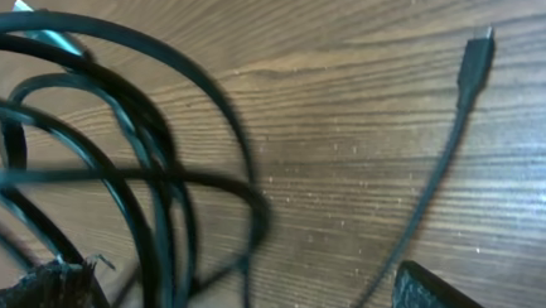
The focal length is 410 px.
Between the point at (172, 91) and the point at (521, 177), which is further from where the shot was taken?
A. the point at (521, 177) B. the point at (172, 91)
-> B. the point at (172, 91)
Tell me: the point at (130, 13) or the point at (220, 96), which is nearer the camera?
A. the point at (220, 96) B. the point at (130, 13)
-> A. the point at (220, 96)
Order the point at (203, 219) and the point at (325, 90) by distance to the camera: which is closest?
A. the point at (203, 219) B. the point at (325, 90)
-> B. the point at (325, 90)
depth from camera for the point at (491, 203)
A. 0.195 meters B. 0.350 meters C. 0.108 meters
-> A. 0.195 meters
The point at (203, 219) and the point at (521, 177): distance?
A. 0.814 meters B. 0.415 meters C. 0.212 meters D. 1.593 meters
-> C. 0.212 meters
